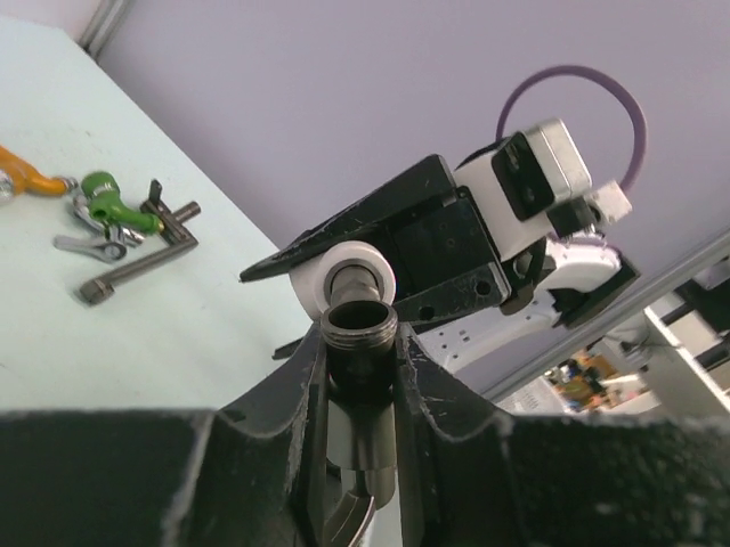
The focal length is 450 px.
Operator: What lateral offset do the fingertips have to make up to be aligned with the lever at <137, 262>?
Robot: 262 millimeters left
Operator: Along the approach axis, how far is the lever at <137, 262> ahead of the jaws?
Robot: about 255 millimeters
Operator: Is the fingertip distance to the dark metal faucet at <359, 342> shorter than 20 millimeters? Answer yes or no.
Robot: no
